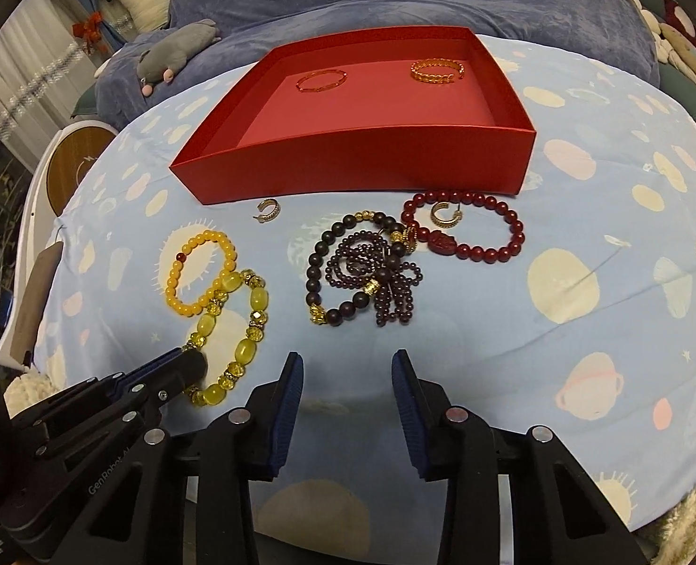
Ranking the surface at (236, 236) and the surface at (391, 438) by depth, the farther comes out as the surface at (236, 236).
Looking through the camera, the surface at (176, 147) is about 0.30 metres away.
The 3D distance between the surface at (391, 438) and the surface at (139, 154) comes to 0.49 metres.
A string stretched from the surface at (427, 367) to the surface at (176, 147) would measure 0.38 metres.
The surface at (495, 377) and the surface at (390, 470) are 0.06 metres apart.
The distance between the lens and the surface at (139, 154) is 0.34 metres.
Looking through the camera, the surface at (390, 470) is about 0.11 metres away.
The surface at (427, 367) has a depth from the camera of 0.13 metres.
